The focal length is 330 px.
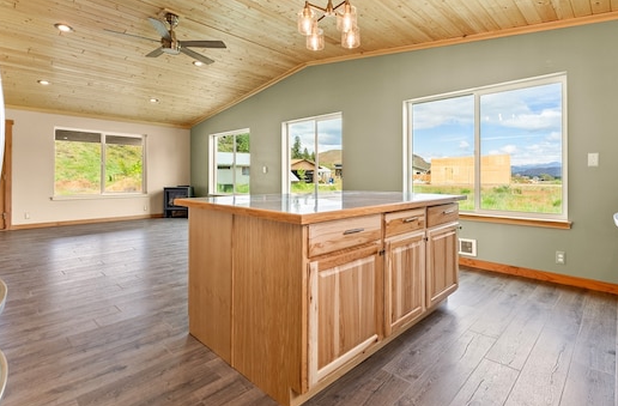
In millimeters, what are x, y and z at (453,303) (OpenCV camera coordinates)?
(1210, 837, 2744)

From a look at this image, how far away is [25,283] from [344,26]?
3796 millimetres

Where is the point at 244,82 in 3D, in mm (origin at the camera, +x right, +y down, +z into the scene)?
(-1174, -2248, 6170)

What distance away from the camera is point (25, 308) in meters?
2.77

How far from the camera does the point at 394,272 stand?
1948mm

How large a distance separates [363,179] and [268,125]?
251 centimetres

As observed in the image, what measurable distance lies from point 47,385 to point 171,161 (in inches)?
295

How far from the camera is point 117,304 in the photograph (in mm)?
2844

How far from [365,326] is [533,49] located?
335cm

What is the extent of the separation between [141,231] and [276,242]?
568 cm

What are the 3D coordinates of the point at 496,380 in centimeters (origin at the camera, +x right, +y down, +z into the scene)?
(99, 93, 172)

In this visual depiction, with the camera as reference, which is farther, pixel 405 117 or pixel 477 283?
pixel 405 117

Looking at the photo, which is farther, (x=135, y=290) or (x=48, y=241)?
(x=48, y=241)

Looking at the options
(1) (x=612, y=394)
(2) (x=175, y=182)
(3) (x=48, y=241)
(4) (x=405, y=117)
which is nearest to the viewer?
(1) (x=612, y=394)

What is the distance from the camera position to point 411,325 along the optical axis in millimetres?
2275

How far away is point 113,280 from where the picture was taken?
3478 mm

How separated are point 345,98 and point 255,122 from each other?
234 centimetres

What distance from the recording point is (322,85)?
5.34 m

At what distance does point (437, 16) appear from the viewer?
10.8 feet

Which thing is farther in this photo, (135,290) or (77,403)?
(135,290)

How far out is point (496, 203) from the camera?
3683 mm

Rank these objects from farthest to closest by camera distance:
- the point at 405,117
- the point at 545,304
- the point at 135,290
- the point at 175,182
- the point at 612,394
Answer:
the point at 175,182 > the point at 405,117 > the point at 135,290 > the point at 545,304 > the point at 612,394

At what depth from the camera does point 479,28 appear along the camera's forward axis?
3420 mm
